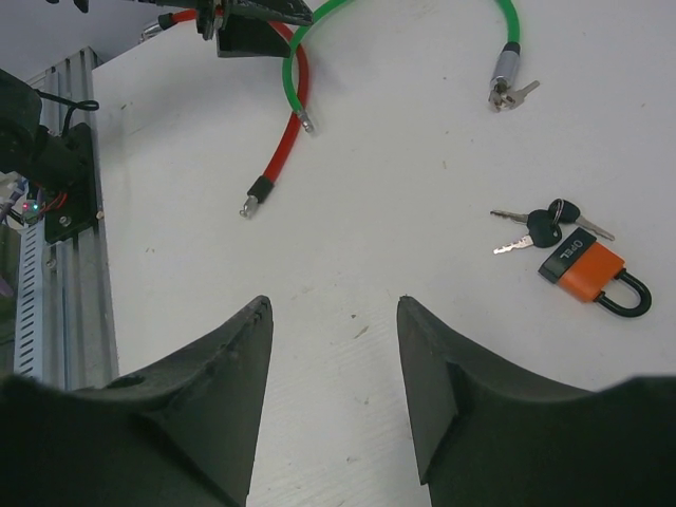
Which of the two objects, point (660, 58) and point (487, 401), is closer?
point (487, 401)

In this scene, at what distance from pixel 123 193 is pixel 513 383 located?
21.38 inches

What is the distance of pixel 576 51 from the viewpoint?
41.9 cm

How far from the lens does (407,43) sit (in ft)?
1.613

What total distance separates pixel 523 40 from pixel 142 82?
1.723 ft

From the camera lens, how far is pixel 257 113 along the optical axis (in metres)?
0.510

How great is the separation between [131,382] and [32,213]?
601 millimetres

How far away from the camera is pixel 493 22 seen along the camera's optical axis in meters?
0.468

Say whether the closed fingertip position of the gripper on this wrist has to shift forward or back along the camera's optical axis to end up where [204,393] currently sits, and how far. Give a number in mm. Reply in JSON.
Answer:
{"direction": "back", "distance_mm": 77}

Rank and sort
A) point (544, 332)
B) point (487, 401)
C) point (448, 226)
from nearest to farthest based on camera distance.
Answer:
1. point (487, 401)
2. point (544, 332)
3. point (448, 226)

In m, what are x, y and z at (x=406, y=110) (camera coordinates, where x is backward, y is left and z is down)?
(-0.445, -0.072, -0.159)

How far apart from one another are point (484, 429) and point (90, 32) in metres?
0.885

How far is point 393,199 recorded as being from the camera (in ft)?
1.310

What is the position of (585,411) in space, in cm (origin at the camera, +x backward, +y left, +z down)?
(-4.2, -2.6, 1.6)

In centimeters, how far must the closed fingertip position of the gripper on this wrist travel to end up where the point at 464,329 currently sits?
20.8

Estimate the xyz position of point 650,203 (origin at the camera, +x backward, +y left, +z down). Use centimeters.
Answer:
(-33.0, -25.2, -4.3)

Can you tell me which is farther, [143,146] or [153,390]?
[143,146]

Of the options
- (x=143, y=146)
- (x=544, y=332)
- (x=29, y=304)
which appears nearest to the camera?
(x=544, y=332)

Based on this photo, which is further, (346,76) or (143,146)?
(143,146)

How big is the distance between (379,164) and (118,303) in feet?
1.024

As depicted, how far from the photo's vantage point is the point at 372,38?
51.4 cm

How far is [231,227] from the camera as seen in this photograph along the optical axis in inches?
17.28

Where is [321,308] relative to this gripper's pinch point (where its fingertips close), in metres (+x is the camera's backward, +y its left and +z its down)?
(-0.219, 0.015, 0.029)

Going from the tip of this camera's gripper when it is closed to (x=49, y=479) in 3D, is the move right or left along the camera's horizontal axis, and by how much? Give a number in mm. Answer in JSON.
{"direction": "left", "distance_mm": 27}

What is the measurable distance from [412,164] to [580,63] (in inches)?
7.80

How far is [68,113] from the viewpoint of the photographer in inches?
23.30

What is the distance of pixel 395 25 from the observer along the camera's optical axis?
0.513m
